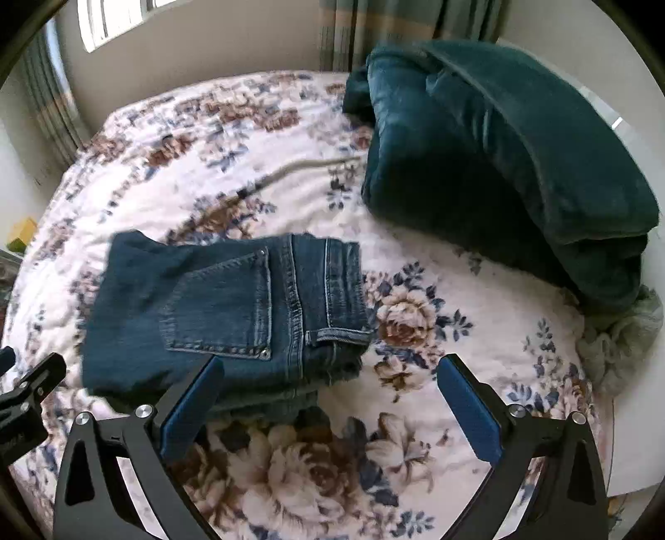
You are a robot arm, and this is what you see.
[INFO] sensor-to-point at (476, 136) distance (centimeters): 32.9
[INFO] the point at (532, 326) depth estimate (centimeters): 37.5
[INFO] dist the point at (521, 239) to the point at (476, 136) (centimeters): 20.2
